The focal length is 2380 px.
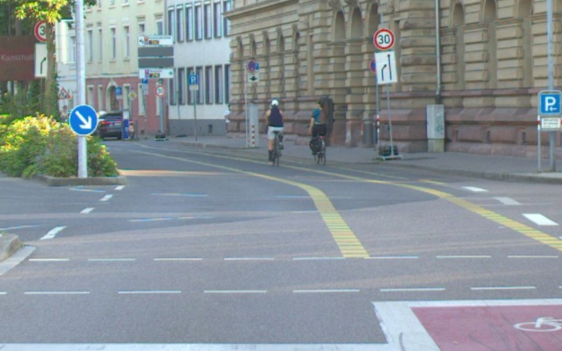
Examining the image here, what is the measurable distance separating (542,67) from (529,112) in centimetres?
124

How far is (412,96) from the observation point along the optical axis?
71.8 metres

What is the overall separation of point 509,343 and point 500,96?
50542 mm

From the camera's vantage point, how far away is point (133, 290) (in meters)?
19.2

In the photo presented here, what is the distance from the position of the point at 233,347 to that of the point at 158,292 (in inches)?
167

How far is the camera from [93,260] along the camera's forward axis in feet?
74.2

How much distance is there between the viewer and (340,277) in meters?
20.5

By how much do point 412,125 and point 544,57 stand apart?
1013 cm

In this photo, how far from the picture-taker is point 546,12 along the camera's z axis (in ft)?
202

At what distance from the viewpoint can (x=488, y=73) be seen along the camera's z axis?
2623 inches

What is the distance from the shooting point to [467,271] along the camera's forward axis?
68.8 ft

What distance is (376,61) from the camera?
79.5 m

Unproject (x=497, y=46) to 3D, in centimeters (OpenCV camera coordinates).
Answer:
(600, -357, 6587)

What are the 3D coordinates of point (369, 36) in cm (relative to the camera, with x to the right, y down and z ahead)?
(295, -463, 7944)

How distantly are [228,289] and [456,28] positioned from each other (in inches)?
2004

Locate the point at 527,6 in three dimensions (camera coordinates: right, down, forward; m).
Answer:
(6.49, -4.42, 62.53)

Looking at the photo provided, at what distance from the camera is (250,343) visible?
14962mm
